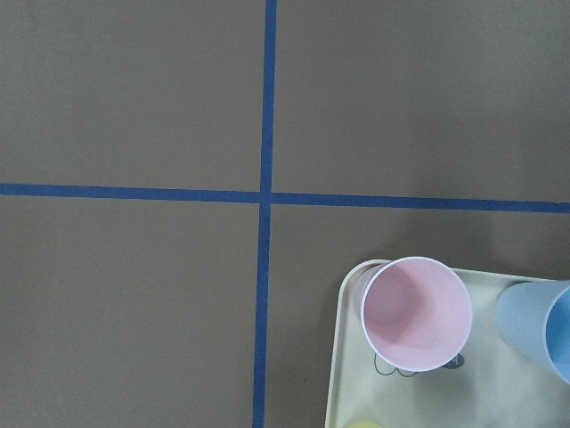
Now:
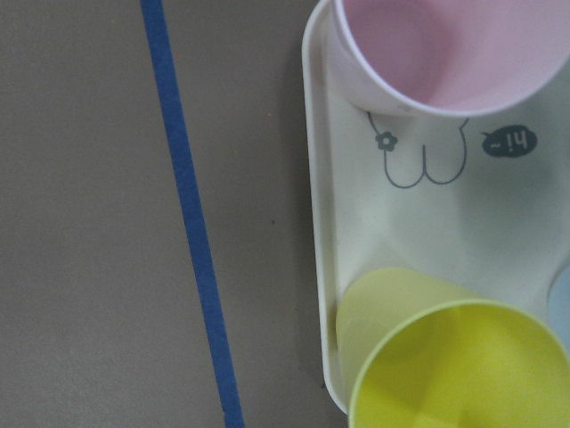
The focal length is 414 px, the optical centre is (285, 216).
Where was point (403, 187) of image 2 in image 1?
[383, 374]
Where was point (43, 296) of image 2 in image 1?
[162, 399]
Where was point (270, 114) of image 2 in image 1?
[315, 318]
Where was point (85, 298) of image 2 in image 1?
[186, 405]
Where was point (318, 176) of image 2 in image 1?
[335, 359]
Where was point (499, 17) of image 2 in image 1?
[440, 307]
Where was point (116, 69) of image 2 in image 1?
[237, 278]
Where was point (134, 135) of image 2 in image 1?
[238, 316]
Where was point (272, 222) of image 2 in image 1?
[304, 380]
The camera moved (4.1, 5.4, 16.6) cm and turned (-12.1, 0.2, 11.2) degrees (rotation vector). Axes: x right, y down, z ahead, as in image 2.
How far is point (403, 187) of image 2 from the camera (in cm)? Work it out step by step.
In image 1: (383, 374)
Lens distortion: small
Corrected for the turn = (383, 374) rotated by (12.1, -0.2, -11.2) degrees = (396, 260)
Disparity in y = 260 - 187 = 73 px
Pixels from centre = 260 - 216 = 44 px
Depth = (focal length * move down - pixels from centre * move ahead) / disparity = (414 * 5.4 - 44 * 16.6) / 73 = (2235.6 - 730.4) / 73 = 1505.2 / 73 = 20.6 cm
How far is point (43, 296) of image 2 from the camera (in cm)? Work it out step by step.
In image 1: (162, 399)
Lens distortion: small
Corrected for the turn = (162, 399) rotated by (12.1, -0.2, -11.2) degrees = (196, 321)
Disparity in x = 196 - 43 = 153 px
Pixels from centre = 196 - 285 = -89 px
Depth = (focal length * move right - pixels from centre * move ahead) / disparity = (414 * 4.1 - (-89) * 16.6) / 153 = (1697.4 - (-1477.4)) / 153 = 3174.8 / 153 = 20.8 cm
